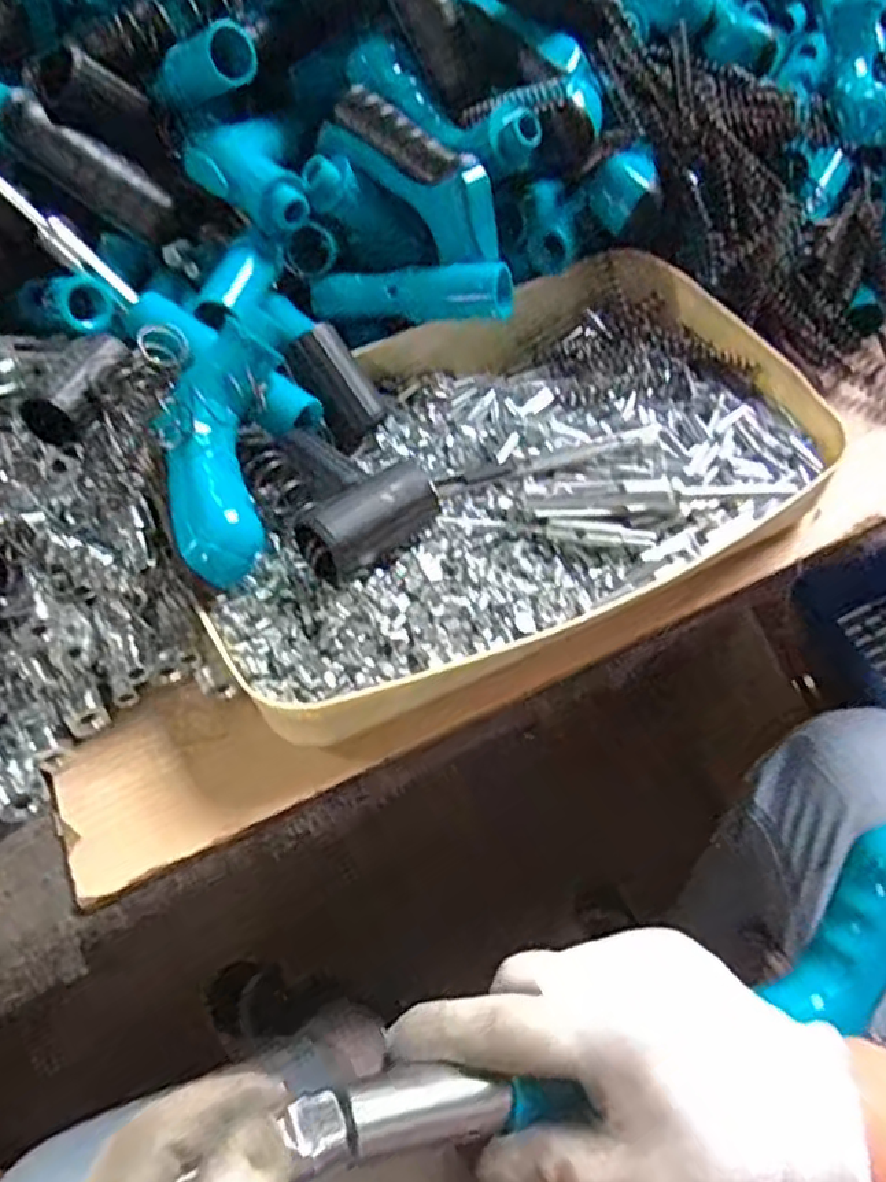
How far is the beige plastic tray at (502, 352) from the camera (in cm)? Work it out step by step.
Opposite edges: (202, 623), (778, 351)
Physical span ~ 34.8 cm
Apparent span = sqrt((778 - 202)**2 + (623 - 351)**2) = 637 px
Focal length ~ 830 px
Distance from the camera = focal length * physical span / apparent span = 830 * 34.8 / 637 = 45.3 cm
